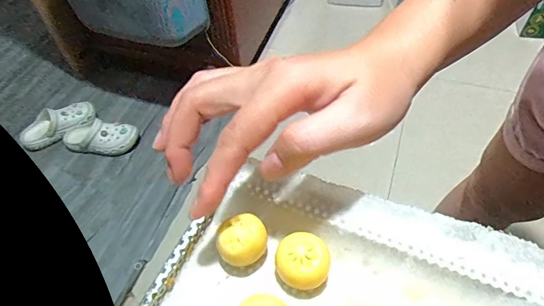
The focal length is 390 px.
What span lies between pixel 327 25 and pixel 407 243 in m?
1.600

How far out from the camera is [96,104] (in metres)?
1.411

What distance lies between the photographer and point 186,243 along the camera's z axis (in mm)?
216

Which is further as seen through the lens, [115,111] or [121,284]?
[115,111]

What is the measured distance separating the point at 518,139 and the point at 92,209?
113.2 centimetres

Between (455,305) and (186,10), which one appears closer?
(455,305)

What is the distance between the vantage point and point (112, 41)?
1.328 m

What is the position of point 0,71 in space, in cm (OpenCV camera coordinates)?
(-113.2, -33.9, 161.5)

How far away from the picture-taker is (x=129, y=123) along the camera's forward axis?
52.46 inches

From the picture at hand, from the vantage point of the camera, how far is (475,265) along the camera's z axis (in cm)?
19.8

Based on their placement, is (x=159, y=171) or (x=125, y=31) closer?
(x=125, y=31)

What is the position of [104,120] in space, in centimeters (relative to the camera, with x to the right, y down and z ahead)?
(-57.9, -11.2, 133.7)

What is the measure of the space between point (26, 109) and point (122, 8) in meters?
0.658

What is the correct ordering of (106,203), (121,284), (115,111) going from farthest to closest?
(115,111)
(106,203)
(121,284)

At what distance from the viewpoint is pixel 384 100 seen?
0.630ft

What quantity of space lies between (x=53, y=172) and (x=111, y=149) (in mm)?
213

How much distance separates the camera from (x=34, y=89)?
1.566m

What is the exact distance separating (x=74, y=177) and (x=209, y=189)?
4.111 feet

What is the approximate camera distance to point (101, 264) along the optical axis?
109.3 centimetres

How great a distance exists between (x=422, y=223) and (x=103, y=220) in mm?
1131

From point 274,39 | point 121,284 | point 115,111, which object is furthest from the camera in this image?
point 274,39

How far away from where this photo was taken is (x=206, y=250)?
0.223 m

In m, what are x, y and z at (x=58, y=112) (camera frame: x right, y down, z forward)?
(-0.734, -0.138, 1.331)
